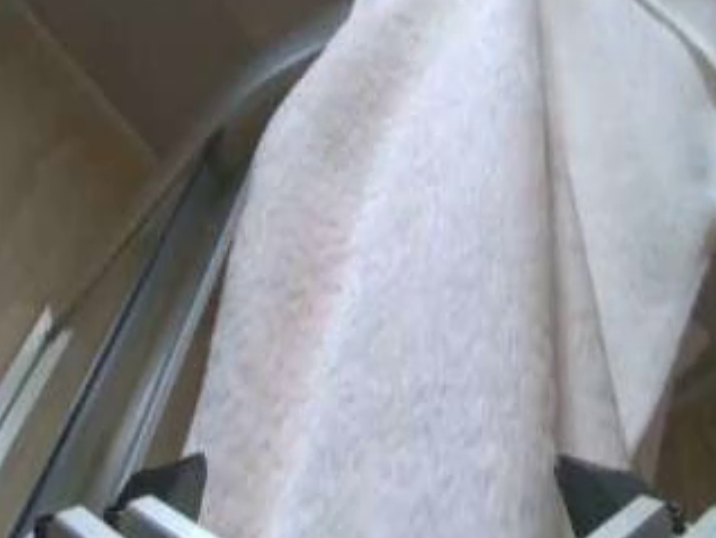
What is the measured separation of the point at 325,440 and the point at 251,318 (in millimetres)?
61

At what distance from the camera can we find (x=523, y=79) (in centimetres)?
40.7

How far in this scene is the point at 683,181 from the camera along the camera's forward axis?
1.470 ft

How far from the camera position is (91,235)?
112.1cm

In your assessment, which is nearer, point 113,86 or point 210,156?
point 210,156

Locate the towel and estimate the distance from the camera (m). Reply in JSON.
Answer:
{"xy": [462, 291], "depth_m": 0.286}

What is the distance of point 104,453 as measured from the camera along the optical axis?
0.501 m

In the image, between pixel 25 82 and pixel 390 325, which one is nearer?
pixel 390 325

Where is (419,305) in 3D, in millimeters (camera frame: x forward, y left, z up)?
(293, -25, -10)

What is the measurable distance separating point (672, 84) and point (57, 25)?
1.001m

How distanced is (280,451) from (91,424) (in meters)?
0.301

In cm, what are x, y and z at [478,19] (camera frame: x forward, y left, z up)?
(49.1, -8.1, 12.7)

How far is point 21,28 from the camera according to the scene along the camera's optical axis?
1166 millimetres

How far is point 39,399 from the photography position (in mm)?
895

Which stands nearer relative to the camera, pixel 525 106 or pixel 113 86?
pixel 525 106

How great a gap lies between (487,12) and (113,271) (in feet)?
1.810

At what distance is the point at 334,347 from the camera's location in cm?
30.4

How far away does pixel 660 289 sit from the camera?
0.401 meters
